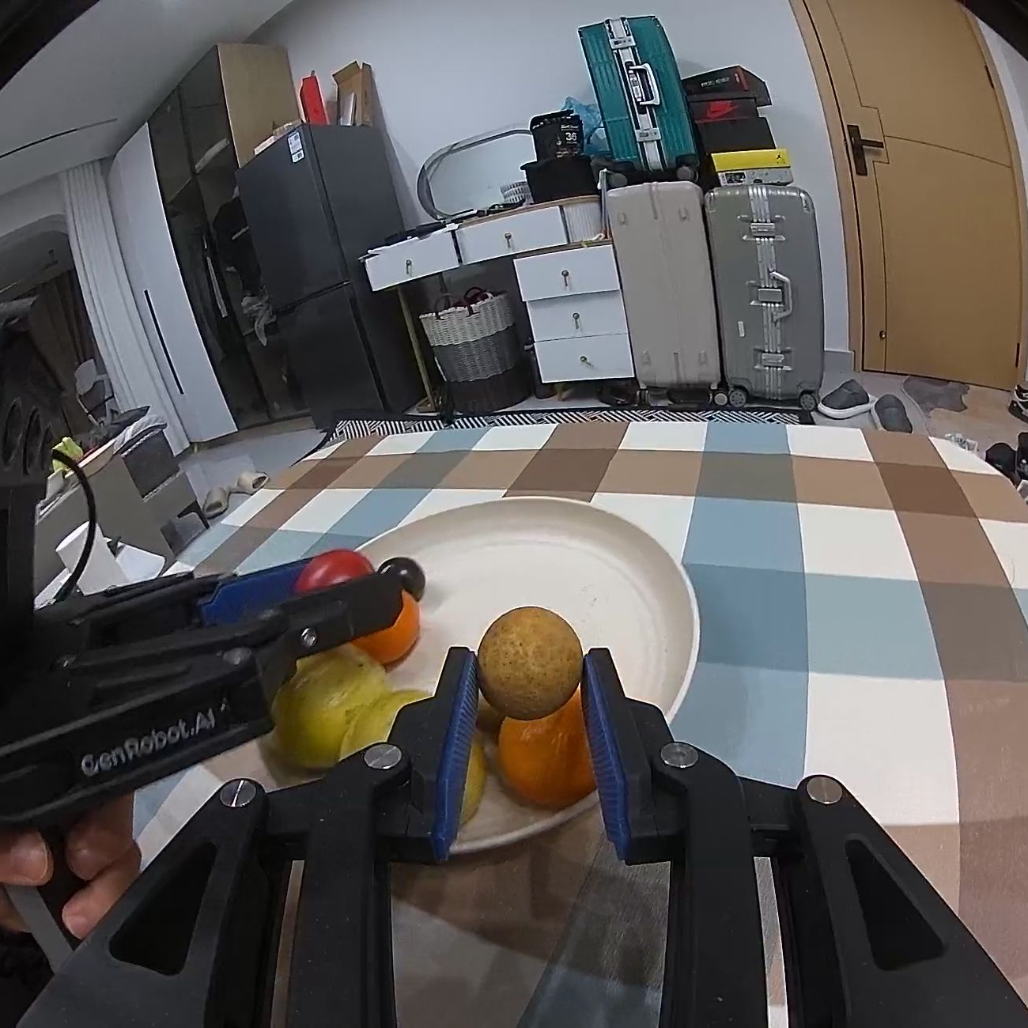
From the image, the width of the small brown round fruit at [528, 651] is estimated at 2.5 centimetres.
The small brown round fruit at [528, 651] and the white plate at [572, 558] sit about 13.9 centimetres from each other.
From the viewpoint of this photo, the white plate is 24.8 centimetres away.
